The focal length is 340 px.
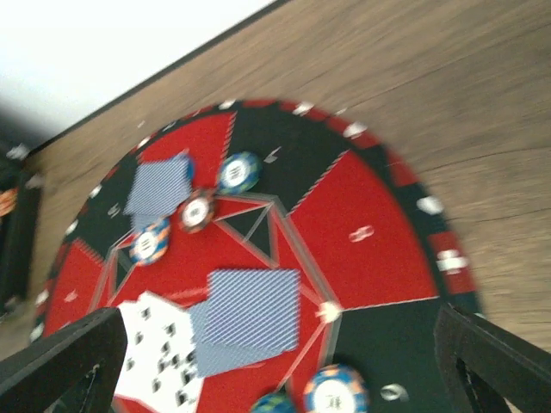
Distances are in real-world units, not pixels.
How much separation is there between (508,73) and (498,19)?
0.168 ft

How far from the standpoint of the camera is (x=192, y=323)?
1.007 ft

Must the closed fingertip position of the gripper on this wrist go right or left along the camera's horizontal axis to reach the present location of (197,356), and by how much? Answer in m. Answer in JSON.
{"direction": "left", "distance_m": 0.069}

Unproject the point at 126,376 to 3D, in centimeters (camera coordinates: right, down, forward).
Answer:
(-14.3, 16.6, 32.5)

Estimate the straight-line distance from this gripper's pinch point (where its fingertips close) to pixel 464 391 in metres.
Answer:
0.048

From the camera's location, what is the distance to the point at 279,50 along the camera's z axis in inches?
14.24

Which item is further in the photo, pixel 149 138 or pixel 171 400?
pixel 149 138

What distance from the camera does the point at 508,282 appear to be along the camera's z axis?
211 mm

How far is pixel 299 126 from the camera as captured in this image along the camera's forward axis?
1.044 feet

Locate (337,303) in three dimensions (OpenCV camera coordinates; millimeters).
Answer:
(49, 74, 255)

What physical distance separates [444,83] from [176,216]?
0.279 meters

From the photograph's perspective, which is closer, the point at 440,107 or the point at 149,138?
the point at 440,107

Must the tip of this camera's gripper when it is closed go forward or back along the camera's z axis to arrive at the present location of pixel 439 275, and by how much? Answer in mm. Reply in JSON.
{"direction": "forward", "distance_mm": 133}

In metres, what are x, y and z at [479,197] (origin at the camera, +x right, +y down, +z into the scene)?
(0.144, -0.006, 0.232)

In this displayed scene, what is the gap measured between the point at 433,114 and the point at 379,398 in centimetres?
21.3

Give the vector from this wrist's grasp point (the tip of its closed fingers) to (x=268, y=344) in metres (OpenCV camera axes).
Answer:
(-0.006, 0.077, 0.174)

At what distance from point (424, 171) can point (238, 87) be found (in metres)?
0.222

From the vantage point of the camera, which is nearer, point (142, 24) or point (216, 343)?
point (216, 343)

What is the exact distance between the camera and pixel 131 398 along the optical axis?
12.49 inches

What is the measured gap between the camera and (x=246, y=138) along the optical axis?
1.129ft

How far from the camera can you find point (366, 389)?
0.229m

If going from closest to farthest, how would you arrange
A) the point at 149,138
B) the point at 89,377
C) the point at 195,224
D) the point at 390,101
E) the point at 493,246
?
the point at 89,377
the point at 493,246
the point at 390,101
the point at 195,224
the point at 149,138

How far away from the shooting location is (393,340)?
0.756 feet

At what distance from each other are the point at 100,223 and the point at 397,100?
1.193 ft

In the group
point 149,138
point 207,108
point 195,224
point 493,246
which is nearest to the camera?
point 493,246

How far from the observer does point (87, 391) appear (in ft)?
0.264

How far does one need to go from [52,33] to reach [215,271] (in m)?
0.344
